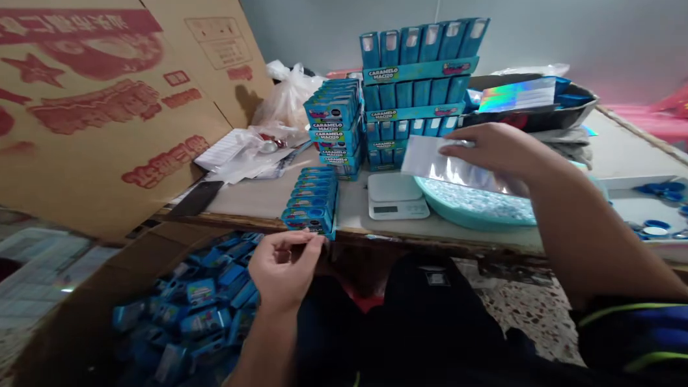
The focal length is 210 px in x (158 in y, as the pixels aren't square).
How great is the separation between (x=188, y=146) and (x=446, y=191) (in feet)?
2.44

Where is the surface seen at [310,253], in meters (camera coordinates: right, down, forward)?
(-0.041, 0.097, 0.260)

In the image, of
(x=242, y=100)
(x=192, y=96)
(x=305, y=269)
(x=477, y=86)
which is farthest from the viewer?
(x=242, y=100)

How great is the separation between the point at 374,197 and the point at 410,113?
0.27m

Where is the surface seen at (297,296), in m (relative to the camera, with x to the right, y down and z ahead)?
(-0.055, 0.160, 0.257)

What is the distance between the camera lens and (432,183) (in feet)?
1.47

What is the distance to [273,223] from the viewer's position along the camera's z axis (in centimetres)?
50.8

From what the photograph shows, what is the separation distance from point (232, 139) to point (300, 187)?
46.4 cm

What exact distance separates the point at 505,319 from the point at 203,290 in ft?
3.84

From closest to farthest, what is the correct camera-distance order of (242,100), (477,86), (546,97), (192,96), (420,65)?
(420,65) < (546,97) < (192,96) < (477,86) < (242,100)

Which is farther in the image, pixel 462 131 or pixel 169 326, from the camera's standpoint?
pixel 169 326

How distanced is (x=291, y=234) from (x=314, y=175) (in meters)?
0.26

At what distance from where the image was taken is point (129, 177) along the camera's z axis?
0.52 meters

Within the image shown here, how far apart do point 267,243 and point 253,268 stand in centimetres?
3.8

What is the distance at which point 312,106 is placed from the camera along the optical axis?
1.194 feet

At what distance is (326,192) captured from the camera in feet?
1.41

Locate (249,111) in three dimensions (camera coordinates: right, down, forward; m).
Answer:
(-0.383, -0.444, 0.826)

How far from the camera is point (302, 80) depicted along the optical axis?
0.75 metres

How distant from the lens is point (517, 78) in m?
0.66

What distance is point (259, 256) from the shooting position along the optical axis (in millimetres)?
251

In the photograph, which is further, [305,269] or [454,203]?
[454,203]

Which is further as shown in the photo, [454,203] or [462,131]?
[454,203]

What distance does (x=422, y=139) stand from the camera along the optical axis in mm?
311
